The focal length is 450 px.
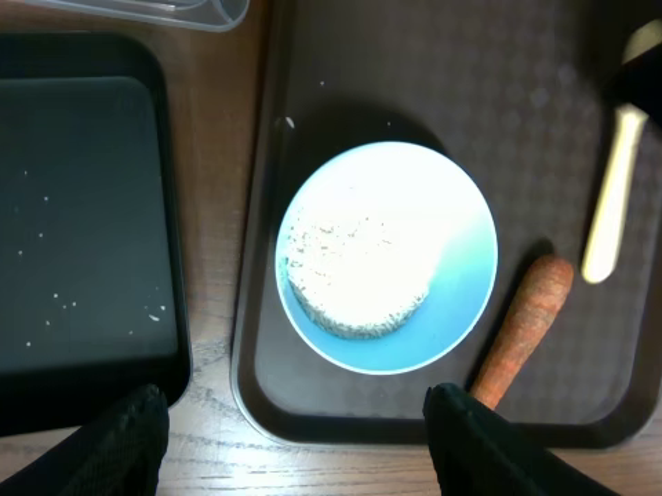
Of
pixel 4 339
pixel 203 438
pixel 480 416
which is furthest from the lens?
pixel 203 438

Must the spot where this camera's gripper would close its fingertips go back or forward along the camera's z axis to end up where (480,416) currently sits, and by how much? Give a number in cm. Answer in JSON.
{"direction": "back", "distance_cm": 1.7}

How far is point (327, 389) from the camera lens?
281 millimetres

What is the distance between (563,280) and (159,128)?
0.254 m

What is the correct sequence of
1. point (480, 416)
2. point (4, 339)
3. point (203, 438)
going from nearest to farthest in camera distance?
point (480, 416) < point (4, 339) < point (203, 438)

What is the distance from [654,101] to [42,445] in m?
0.380

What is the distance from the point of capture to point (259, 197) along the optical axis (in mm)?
256

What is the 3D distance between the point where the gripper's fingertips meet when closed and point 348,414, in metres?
0.205

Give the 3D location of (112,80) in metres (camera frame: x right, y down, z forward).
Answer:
(-0.118, -0.090, 0.231)

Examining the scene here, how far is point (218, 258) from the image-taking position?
0.844 feet

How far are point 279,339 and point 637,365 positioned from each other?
0.846 feet

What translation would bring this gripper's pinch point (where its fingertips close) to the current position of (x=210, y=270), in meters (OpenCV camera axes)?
(-0.061, -0.021, 0.162)

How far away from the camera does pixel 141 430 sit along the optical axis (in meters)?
0.078

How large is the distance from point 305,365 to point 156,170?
0.146 m

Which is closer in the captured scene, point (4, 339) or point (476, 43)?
point (4, 339)

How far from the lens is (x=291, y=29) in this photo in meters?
0.253

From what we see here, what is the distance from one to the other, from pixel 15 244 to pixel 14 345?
0.056 m

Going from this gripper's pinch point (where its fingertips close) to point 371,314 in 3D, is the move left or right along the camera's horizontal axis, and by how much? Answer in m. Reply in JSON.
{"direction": "right", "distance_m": 0.033}

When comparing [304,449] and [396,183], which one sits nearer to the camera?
[396,183]

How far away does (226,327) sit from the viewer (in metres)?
0.263

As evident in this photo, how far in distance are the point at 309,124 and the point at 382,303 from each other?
0.375 ft

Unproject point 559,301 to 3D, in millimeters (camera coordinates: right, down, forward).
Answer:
(138, 32, 284)

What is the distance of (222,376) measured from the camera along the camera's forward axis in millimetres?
265

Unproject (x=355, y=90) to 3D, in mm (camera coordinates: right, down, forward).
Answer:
(14, -94, 268)

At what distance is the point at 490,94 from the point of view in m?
0.290

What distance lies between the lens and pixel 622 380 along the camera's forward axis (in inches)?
13.23

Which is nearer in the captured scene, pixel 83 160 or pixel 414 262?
pixel 83 160
